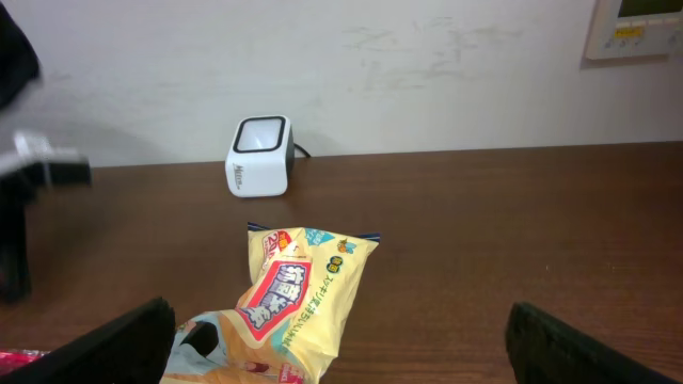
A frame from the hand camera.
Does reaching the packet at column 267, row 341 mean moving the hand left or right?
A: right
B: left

B: left

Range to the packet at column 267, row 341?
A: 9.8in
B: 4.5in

A: 9.8in

